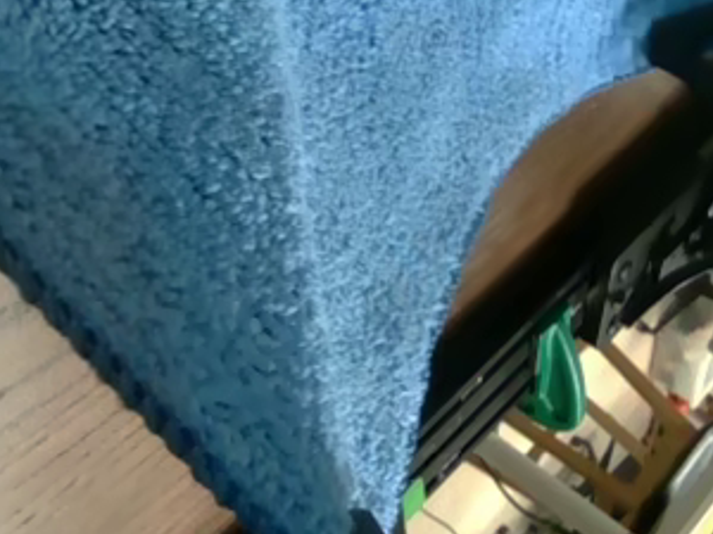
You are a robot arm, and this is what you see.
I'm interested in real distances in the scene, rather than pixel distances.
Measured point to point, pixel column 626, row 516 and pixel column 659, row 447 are 0.21 meters apart.
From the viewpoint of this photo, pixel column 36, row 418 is 0.17 meters away.
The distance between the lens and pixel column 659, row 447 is 1.73 meters.
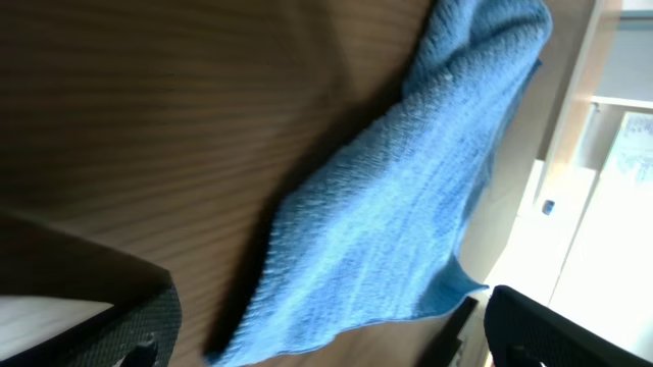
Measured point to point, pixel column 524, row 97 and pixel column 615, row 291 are 3.49 meters apart.
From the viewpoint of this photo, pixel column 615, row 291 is 2.89 meters away.
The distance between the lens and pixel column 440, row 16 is 0.16 meters.
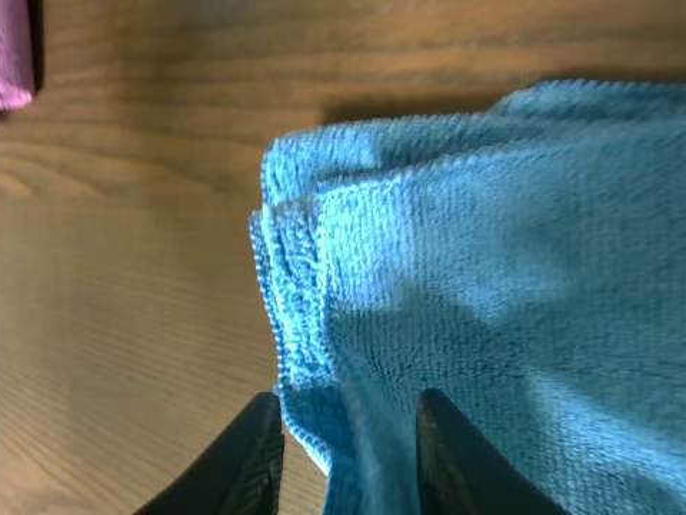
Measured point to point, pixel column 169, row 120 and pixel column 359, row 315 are 0.15 meters apart.
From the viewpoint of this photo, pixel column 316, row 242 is 0.12 meters away.
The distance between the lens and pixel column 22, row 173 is 0.29 meters.
